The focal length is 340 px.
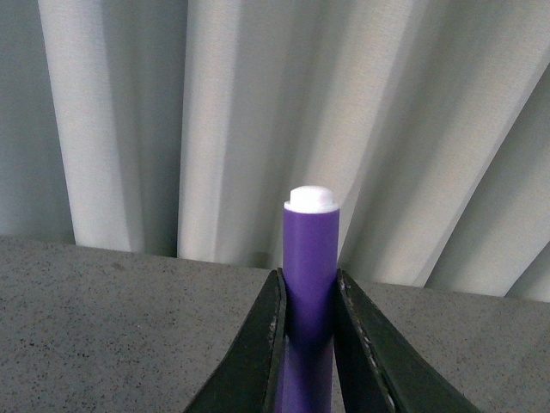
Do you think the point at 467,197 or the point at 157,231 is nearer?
the point at 467,197

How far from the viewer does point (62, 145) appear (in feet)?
1.101

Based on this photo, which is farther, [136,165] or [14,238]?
[14,238]

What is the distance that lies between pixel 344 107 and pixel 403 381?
0.300 metres

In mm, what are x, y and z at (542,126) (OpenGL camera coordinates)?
(284, 91, -360)

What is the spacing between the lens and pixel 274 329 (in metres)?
0.072

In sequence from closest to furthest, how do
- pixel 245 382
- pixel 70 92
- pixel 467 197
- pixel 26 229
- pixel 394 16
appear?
1. pixel 245 382
2. pixel 394 16
3. pixel 70 92
4. pixel 467 197
5. pixel 26 229

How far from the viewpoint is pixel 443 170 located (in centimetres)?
36.5

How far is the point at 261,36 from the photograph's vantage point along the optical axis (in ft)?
0.957

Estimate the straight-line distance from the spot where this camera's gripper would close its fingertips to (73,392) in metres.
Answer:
0.244

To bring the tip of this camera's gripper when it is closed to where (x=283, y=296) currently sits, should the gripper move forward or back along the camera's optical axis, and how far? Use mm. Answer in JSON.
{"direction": "back", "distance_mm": 18}

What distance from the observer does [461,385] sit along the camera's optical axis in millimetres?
325

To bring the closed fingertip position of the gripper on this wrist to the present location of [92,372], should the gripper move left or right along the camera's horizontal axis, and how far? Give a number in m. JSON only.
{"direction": "left", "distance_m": 0.152}

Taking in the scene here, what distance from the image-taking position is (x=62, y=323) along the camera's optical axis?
0.299 m

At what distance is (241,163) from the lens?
13.79 inches

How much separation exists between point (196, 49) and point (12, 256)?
0.290 m

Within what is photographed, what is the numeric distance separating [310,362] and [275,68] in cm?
29.1

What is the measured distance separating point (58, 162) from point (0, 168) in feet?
0.183

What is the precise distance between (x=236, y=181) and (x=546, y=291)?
0.449 m

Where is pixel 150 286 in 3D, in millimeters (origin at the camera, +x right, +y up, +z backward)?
(-131, -79, -360)

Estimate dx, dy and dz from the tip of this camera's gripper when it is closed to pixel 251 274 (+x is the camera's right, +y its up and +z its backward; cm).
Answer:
(-3.7, -5.4, -30.9)

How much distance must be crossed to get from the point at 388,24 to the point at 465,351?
0.335 metres

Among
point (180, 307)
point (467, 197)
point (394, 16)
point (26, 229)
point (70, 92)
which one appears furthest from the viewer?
point (26, 229)

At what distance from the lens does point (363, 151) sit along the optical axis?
34.1cm

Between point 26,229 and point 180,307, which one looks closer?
point 180,307

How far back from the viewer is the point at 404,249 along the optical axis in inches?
16.58

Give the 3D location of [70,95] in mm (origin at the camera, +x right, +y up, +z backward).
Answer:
(-181, 102, -301)
